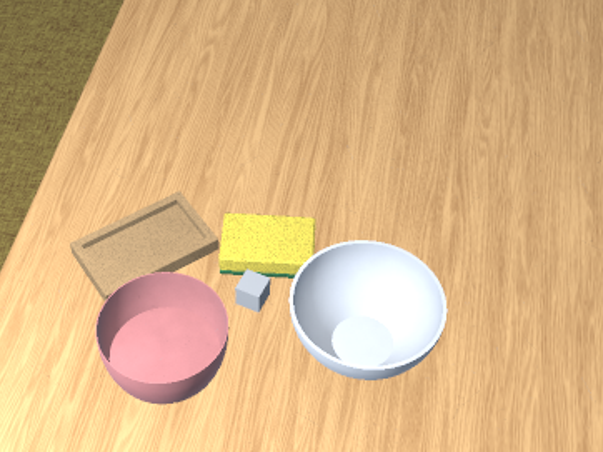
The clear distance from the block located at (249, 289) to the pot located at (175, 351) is 1.2 inches.
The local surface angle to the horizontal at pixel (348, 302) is 44°.
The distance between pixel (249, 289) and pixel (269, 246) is 2.3 inches.
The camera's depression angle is 50°.
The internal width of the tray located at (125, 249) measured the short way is 2.4 inches.
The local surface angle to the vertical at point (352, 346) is 90°.
